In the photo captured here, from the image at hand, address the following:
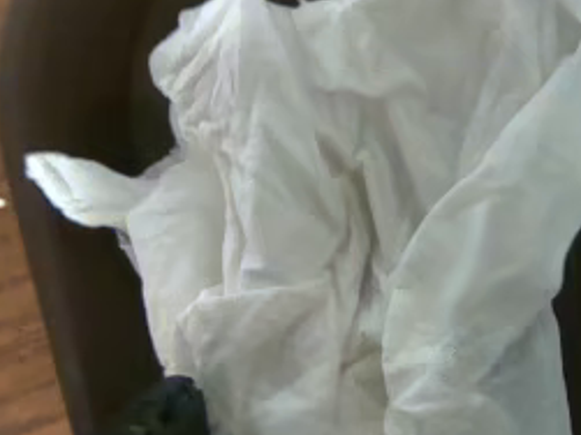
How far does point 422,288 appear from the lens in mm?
94

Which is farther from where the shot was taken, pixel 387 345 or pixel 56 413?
pixel 56 413

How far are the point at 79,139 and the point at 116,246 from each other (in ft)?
0.058

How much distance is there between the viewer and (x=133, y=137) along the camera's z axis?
0.429 feet

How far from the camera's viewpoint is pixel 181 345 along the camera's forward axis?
101 mm

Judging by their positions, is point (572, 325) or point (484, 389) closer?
point (484, 389)

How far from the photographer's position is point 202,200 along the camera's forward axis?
0.343 ft

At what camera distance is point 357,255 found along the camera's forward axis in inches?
3.97

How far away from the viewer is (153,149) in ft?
0.425

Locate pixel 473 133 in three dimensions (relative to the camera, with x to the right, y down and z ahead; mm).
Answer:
(25, -11, 98)

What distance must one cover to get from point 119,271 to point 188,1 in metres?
0.046

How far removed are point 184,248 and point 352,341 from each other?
1.01 inches

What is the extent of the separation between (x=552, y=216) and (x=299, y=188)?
0.108 ft

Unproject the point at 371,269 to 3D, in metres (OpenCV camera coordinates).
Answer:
(0.011, 0.007, 0.101)

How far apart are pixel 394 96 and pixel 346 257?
2.3 cm

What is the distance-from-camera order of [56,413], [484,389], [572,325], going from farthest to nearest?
[56,413], [572,325], [484,389]

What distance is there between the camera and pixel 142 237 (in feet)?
0.351

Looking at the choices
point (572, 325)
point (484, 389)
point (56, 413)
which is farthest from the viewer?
point (56, 413)

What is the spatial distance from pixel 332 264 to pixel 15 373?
0.069 meters

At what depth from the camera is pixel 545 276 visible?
0.307 ft

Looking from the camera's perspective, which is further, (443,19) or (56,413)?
(56,413)

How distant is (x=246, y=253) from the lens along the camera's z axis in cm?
10.0

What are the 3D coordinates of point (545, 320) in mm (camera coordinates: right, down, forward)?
(34, 14, 97)
